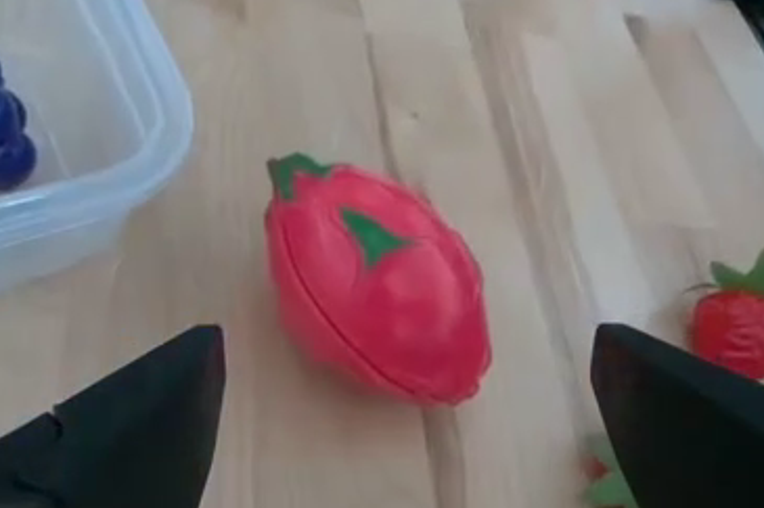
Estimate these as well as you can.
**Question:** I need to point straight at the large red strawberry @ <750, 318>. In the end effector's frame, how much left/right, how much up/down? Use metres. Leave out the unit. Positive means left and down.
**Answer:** [-0.113, 0.038]

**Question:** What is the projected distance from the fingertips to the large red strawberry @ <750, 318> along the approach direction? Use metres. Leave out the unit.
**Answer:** 0.092

